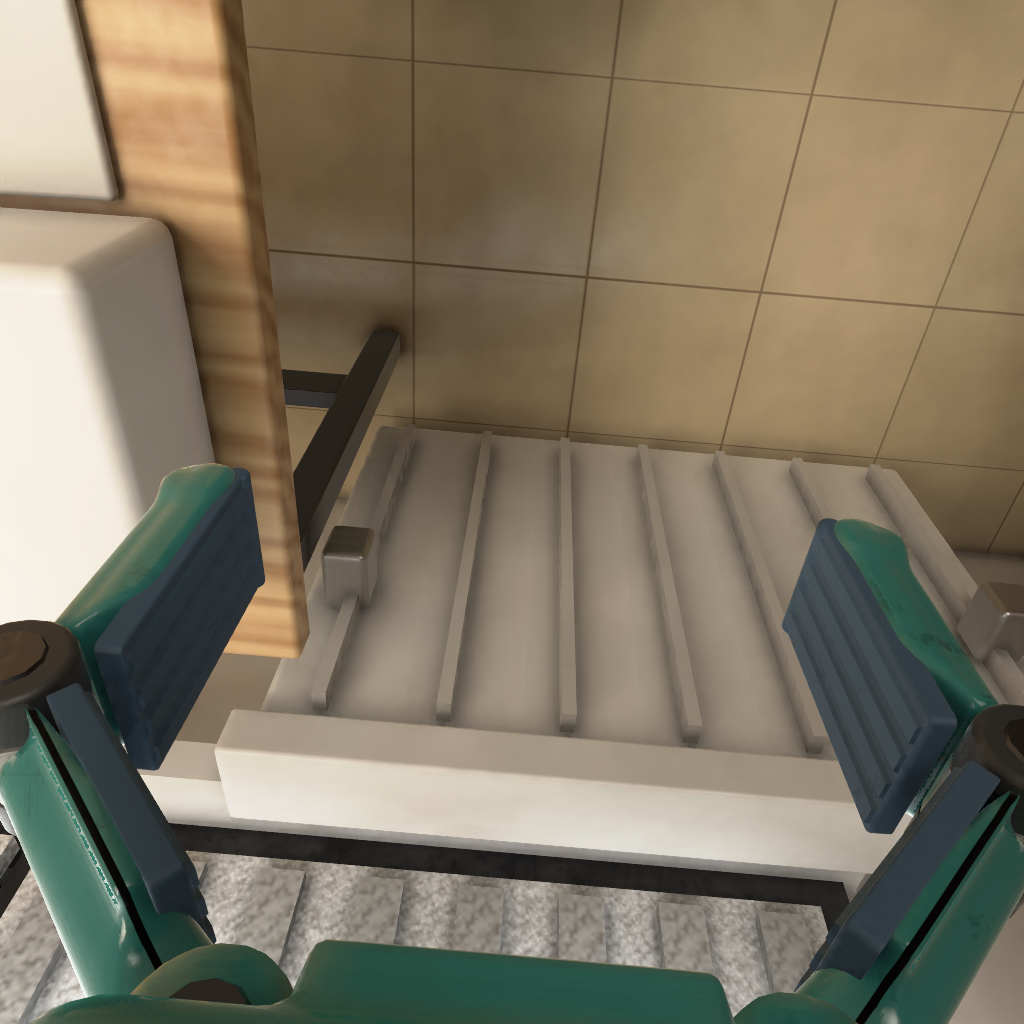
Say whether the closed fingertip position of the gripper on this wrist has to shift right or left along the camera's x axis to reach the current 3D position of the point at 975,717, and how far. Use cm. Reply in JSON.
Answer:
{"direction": "right", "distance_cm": 5.4}

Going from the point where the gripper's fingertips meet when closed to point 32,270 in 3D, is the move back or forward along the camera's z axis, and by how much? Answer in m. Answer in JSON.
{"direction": "forward", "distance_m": 0.302}

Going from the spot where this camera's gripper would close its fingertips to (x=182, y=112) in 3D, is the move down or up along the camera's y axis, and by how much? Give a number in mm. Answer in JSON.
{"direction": "up", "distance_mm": 274}

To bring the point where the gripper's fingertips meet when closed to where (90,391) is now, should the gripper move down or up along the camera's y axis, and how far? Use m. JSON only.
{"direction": "up", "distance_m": 0.081}

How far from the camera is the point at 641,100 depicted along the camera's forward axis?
1155mm

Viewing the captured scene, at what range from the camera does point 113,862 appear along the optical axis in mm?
71

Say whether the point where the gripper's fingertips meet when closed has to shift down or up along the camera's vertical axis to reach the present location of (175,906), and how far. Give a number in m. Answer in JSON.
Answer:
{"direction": "down", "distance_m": 0.032}

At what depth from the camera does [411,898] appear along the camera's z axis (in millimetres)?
828

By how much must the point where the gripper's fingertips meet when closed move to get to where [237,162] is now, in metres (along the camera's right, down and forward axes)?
(-0.193, -0.249, 0.391)

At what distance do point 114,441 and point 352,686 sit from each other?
47.5 centimetres

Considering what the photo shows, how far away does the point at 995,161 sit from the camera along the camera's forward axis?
1177 mm

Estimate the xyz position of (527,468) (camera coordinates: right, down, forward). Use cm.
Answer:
(2.7, -7.6, 133.2)

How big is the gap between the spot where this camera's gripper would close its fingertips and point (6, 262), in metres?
0.452

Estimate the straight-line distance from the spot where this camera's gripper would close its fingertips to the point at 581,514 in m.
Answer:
1.095

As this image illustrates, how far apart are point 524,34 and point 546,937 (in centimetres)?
119.1

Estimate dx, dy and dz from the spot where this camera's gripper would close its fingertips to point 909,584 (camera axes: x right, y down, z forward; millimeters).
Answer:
(57, 5, -21)

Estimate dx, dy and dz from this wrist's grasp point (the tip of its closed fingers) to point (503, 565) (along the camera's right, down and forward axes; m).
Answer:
(-0.015, 0.071, 0.966)

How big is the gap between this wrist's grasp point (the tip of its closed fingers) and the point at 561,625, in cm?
84.6

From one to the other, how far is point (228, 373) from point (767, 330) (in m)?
1.020

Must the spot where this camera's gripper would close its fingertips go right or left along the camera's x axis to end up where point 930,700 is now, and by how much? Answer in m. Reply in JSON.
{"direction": "right", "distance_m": 0.050}
